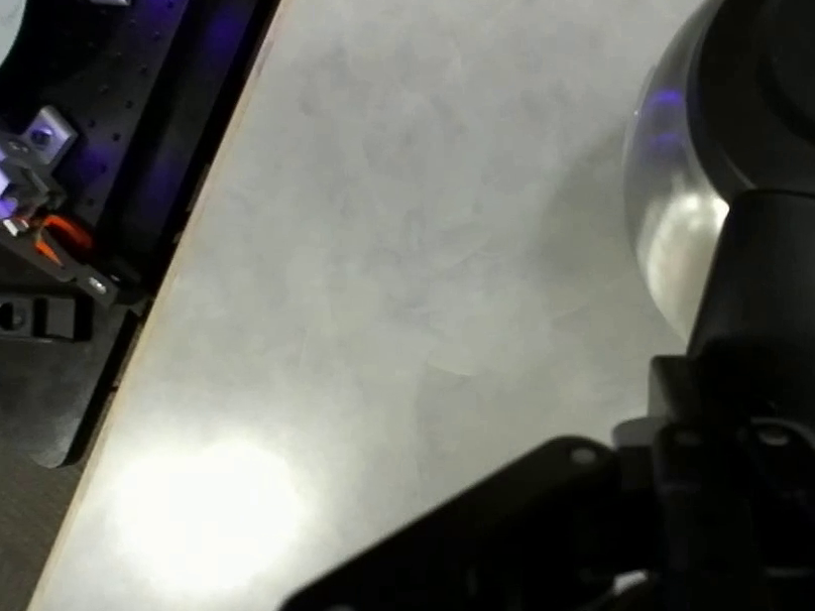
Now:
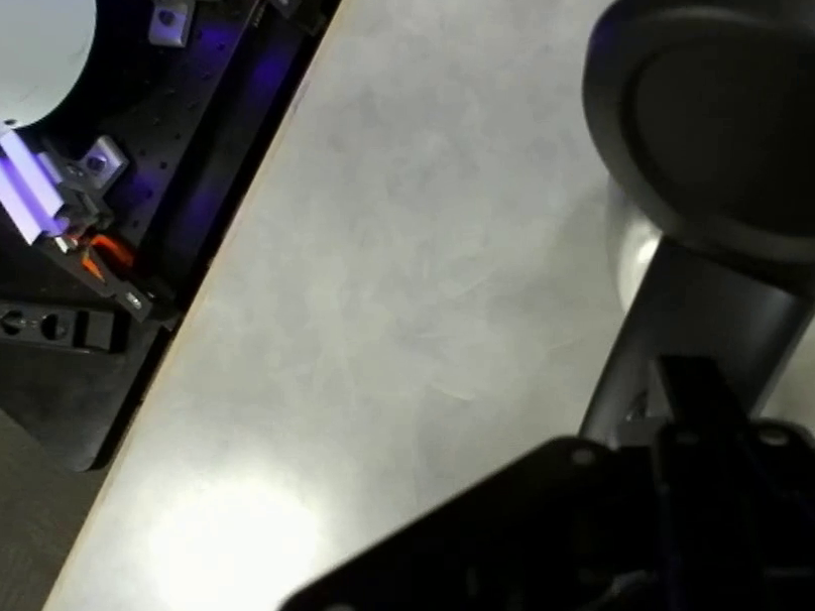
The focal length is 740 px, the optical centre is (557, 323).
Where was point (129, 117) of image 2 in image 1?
[73, 84]
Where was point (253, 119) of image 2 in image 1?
[212, 83]
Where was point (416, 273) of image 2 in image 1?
[403, 244]
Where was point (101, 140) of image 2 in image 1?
[44, 111]
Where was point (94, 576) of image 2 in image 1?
[78, 576]
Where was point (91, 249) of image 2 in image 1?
[43, 231]
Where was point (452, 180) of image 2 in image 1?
[437, 143]
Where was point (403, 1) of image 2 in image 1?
out of view
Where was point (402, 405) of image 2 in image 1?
[398, 384]
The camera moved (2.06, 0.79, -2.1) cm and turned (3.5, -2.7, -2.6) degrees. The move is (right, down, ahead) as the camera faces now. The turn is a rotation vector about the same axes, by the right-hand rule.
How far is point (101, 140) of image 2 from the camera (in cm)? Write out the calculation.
In image 1: (44, 111)
Lens distortion: small
Corrected for the turn = (44, 111) rotated by (-3.5, 2.7, 2.6) degrees = (110, 144)
Shift in x = 110 − 101 = 9 px, too small to triangulate
Depth by eye ≈ 57.0 cm
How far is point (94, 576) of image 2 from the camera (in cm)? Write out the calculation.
In image 1: (78, 576)
Lens distortion: small
Corrected for the turn = (78, 576) rotated by (-3.5, 2.7, 2.6) degrees = (105, 598)
Shift in y = 598 − 576 = 22 px
Pixels from centre = 598 − 323 = 275 px
Depth = (focal length × move down − pixels from centre × move ahead) ÷ shift = (740 × 0.79 − 275 × (-2.1)) ÷ 22 = (584.6 − (-577.5)) ÷ 22 = 1162.1 ÷ 22 = 52.8 cm
